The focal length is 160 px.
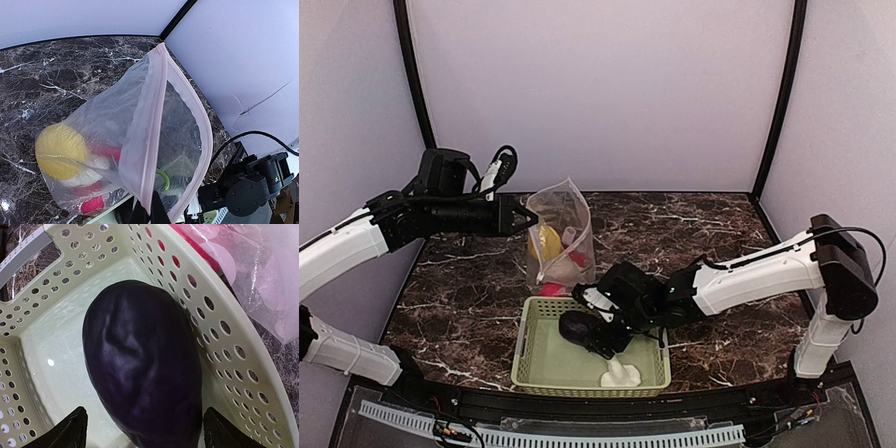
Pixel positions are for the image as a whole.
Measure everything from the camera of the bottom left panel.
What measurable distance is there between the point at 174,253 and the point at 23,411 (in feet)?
0.658

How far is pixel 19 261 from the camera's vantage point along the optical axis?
92 millimetres

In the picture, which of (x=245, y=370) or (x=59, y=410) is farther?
(x=59, y=410)

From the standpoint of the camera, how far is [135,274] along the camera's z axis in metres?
0.155

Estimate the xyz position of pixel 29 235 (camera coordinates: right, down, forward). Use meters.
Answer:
(-0.220, -0.193, 0.206)

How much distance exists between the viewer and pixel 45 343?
0.156 m

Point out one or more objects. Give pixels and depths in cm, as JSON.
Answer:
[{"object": "dark purple eggplant", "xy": [140, 364], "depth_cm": 7.5}]

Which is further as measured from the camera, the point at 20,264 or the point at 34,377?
the point at 34,377

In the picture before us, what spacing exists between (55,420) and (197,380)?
155 millimetres

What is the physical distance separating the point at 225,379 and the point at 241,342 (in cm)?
5.4

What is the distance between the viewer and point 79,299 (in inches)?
6.26

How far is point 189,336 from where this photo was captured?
9.2cm

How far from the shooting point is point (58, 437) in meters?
0.057

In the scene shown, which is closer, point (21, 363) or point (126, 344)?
point (126, 344)

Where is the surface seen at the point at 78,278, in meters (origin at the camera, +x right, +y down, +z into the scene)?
(-0.070, -0.060, 0.150)

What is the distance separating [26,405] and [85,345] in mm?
129

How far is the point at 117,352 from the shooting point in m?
0.077

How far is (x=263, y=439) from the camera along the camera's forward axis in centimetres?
8.0
